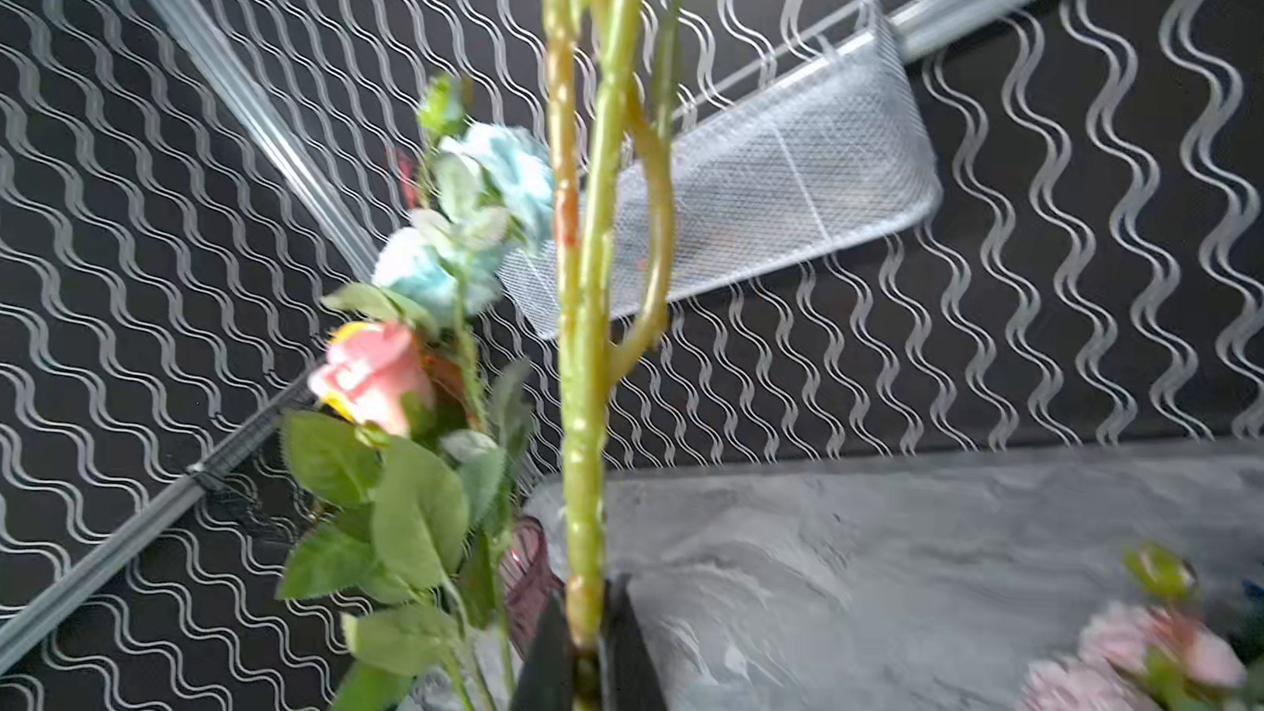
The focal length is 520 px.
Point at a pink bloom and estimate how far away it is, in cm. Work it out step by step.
Position in the image: (365, 379)
Edge pixels: (330, 345), (434, 404)
Apparent size = √((434 - 330)² + (404 - 345)²) = 120 px
Actual size ≈ 5.3 cm
Distance from the camera = focal length × actual size / apparent size = 520 × 5.3 / 120 = 23.0 cm
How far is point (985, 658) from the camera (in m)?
0.400
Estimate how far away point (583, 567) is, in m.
0.082
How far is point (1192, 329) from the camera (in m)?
0.421
